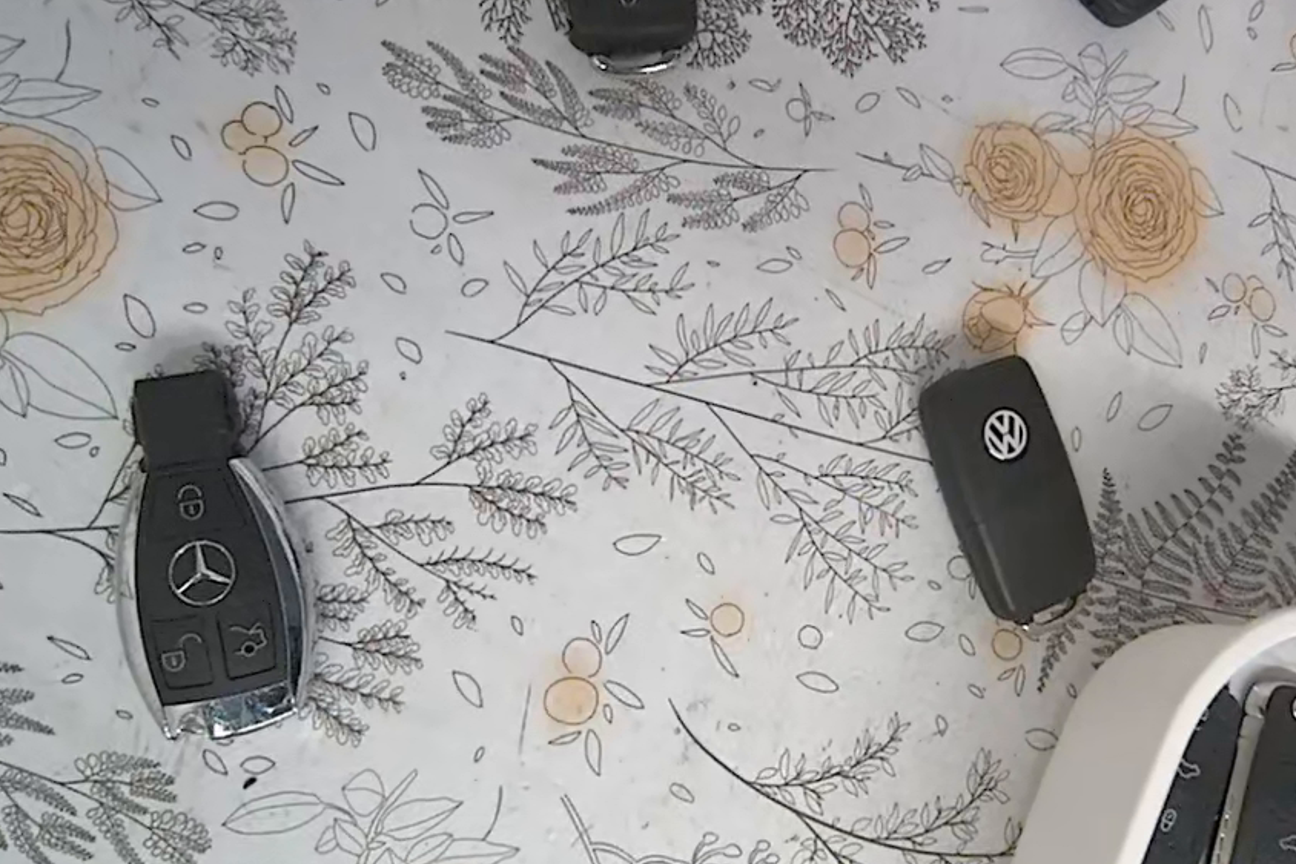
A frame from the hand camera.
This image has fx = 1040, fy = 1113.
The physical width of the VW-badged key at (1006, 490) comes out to 3.5 centimetres.
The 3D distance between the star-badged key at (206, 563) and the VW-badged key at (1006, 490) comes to 18.7 centimetres.
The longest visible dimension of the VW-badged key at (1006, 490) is 6.6 centimetres.
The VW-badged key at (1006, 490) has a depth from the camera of 27.0 centimetres.
